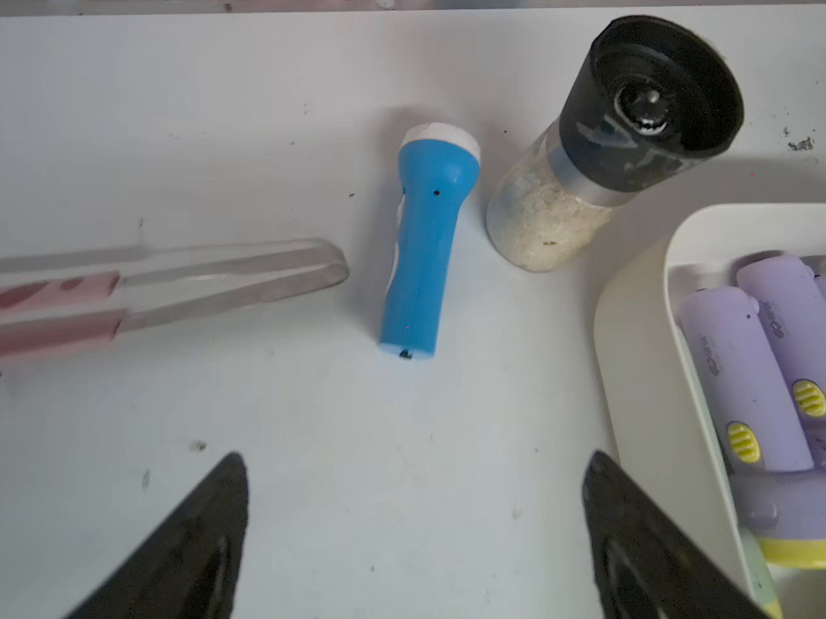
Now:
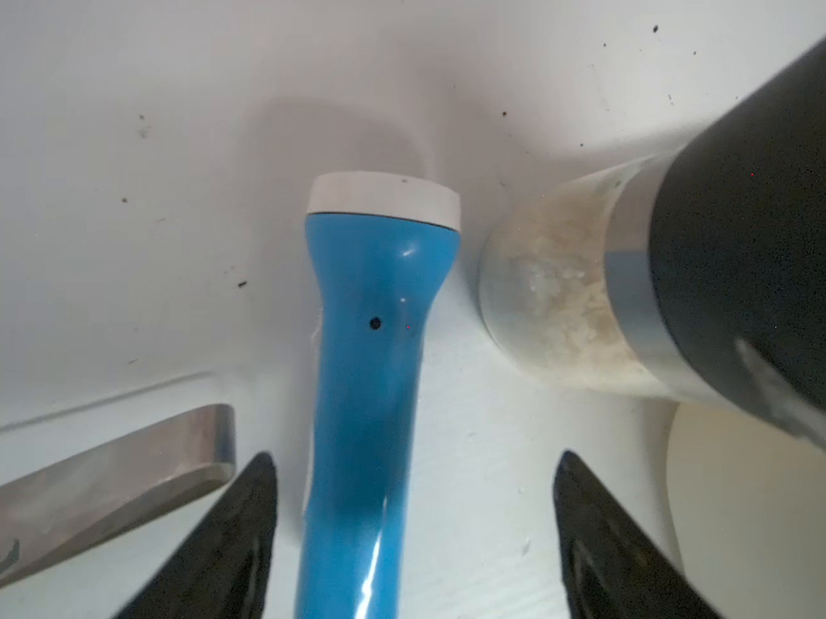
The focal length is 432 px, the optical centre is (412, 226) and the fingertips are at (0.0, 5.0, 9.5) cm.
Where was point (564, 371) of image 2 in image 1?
[531, 224]
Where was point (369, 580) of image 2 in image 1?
[425, 309]
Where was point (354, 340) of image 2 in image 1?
[424, 201]
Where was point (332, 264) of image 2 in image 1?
[414, 165]
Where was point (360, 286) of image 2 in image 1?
[429, 176]
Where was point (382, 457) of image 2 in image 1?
[434, 254]
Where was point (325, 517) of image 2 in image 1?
[403, 279]
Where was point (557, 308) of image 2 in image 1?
[528, 194]
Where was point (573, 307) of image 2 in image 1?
[536, 193]
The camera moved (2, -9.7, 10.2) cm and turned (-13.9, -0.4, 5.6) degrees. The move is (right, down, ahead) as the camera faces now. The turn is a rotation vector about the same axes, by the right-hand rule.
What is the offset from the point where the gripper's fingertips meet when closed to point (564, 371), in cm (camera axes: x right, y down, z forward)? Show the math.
Match in image 1: (531, 224)
Lens distortion: small
Without the rotation = (531, 224) rotated by (13.9, 0.4, -5.6) degrees = (532, 105)
Parallax in y = 105 - 371 = -266 px
Pixels from centre = 105 - 226 = -121 px
Depth = (focal length * move down - pixels from centre * move ahead) / parallax = (432 * (-9.7) - (-121) * 10.2) / (-266) = (-4190.4 - (-1234.2)) / (-266) = -2956.2 / (-266) = 11.1 cm
Right of the camera ~ 3.9 cm
Down from the camera ~ 3.5 cm
Offset = (right, down, depth) - fingertips = (3.9, 3.5, 11.1) - (0.0, 5.0, 9.5) = (3.9, -1.5, 1.6) cm
Would closing now pinch that exact spot? no
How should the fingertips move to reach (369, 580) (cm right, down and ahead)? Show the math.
Match in image 1: (425, 309)
Lens distortion: small
Without the rotation = (425, 309) rotated by (13.9, 0.4, -5.6) degrees = (431, 202)
Parallax in y = 202 - 580 = -378 px
Pixels from centre = 202 - 226 = -24 px
Depth = (focal length * move down - pixels from centre * move ahead) / parallax = (432 * (-9.7) - (-24) * 10.2) / (-378) = (-4190.4 - (-244.8)) / (-378) = -3945.6 / (-378) = 10.4 cm
Right of the camera ~ -1.0 cm
Down from the camera ~ 8.0 cm
Offset = (right, down, depth) - fingertips = (-1.0, 8.0, 10.4) - (0.0, 5.0, 9.5) = (-1.0, 3.0, 0.9) cm
Would closing now pinch that exact spot? no
